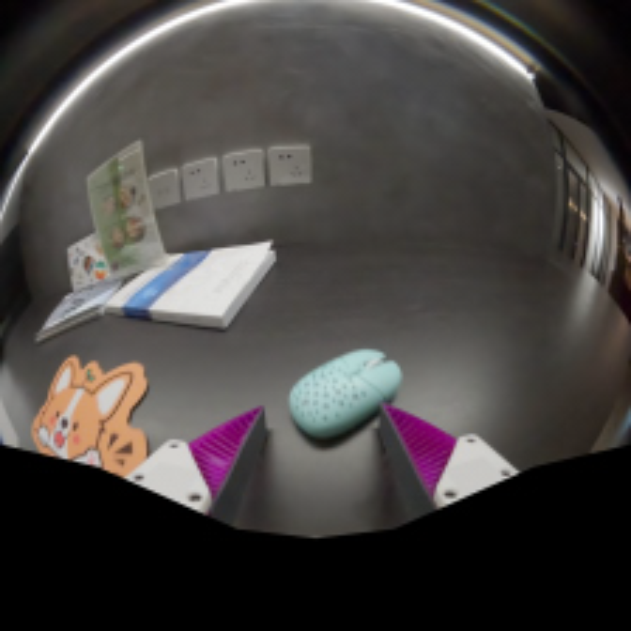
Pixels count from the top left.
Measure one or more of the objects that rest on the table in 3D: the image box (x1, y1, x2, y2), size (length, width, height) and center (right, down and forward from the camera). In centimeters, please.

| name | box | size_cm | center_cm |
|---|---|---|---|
| light blue computer mouse | [290, 349, 403, 439] | [9.7, 5.3, 3.6] | [2.7, 6.7, 19.8] |

